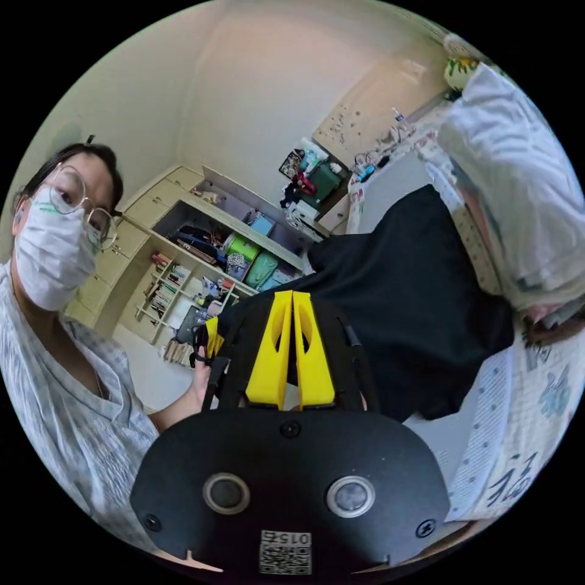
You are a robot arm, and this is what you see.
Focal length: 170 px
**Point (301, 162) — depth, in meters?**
1.96 metres

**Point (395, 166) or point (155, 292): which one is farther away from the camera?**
point (155, 292)

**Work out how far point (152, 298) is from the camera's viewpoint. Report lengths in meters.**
2.60 metres

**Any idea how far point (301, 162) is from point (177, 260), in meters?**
2.70 metres

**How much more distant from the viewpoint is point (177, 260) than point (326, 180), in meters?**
0.81 metres

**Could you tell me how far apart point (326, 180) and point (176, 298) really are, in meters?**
3.16 metres

